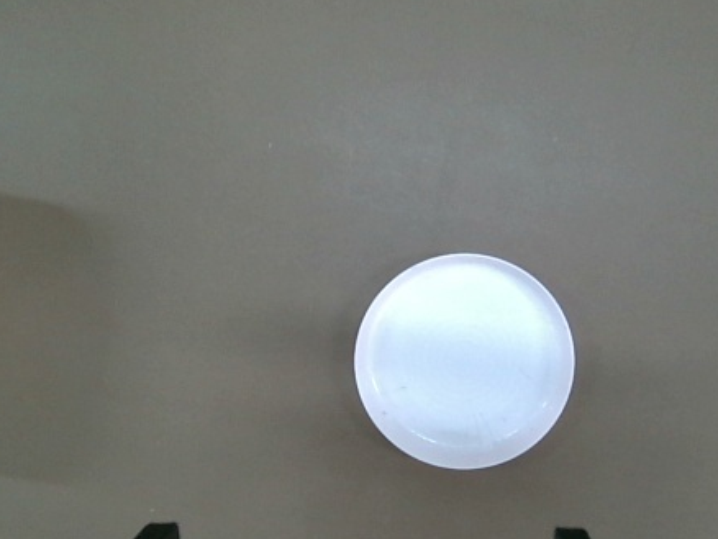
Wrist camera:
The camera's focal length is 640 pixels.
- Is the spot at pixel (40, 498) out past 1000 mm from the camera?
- no
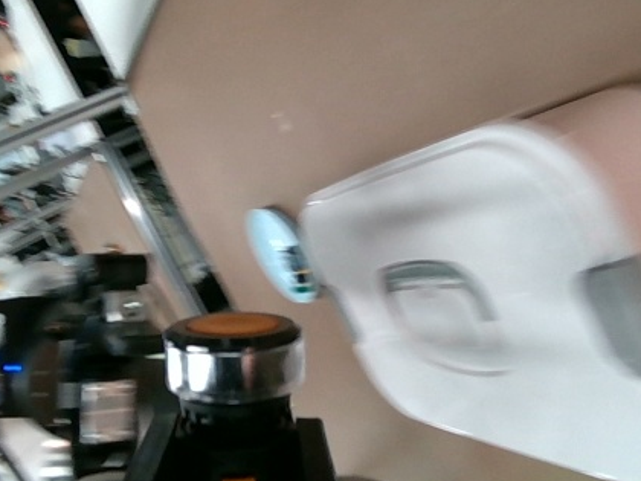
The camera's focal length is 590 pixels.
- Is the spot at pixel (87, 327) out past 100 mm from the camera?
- yes
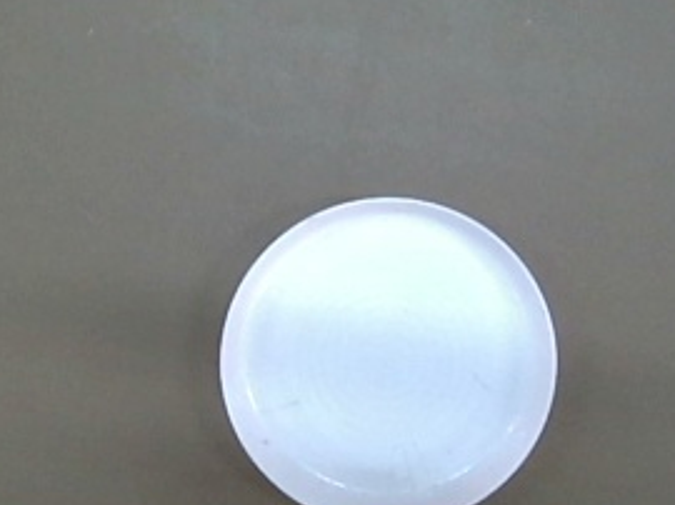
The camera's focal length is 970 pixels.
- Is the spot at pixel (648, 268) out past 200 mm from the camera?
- yes
